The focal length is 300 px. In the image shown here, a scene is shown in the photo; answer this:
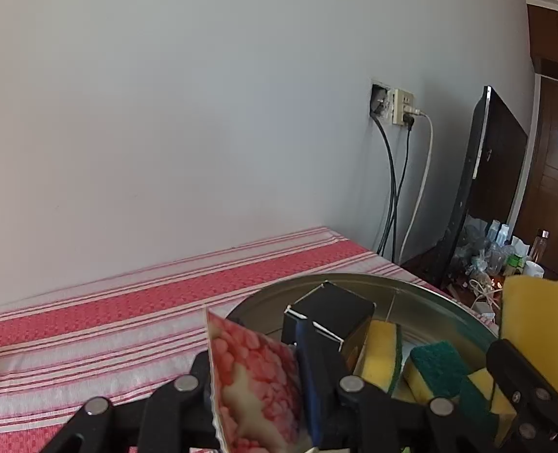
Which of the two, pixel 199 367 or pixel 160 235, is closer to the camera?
pixel 199 367

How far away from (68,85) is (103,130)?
75mm

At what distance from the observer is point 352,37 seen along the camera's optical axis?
0.475 meters

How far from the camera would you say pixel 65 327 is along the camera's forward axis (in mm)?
261

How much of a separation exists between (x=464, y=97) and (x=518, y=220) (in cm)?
272.9

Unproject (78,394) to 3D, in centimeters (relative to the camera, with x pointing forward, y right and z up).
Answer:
(18.9, -17.9, -14.6)

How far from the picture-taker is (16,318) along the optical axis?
0.823 feet

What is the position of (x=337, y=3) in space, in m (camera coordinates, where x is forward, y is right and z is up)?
(0.425, 0.109, 0.410)

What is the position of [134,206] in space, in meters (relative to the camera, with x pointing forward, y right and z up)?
(0.359, -0.189, 0.029)

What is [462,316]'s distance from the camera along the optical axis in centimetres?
25.5

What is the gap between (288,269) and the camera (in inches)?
17.14

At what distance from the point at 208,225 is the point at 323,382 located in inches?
15.14

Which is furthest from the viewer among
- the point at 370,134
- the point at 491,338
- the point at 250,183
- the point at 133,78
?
the point at 370,134

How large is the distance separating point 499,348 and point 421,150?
0.760 meters

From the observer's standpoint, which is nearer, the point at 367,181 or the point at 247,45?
the point at 247,45

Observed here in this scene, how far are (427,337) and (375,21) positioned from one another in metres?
0.591

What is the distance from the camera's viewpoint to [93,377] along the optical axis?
21.2cm

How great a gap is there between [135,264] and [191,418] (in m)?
0.369

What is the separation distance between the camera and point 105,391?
0.202 m

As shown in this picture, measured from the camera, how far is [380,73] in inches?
21.75

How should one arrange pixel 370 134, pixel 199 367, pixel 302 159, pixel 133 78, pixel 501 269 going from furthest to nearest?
1. pixel 501 269
2. pixel 370 134
3. pixel 302 159
4. pixel 133 78
5. pixel 199 367

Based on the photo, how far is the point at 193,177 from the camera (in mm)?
399

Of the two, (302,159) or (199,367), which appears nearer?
(199,367)
